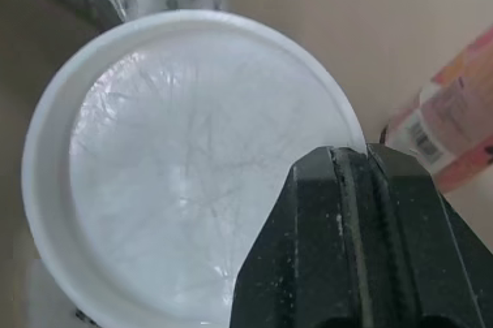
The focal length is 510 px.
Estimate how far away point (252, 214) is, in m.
0.110
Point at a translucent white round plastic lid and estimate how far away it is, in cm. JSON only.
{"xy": [167, 136], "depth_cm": 11.1}
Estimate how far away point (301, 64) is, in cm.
11.2
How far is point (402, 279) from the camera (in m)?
0.060
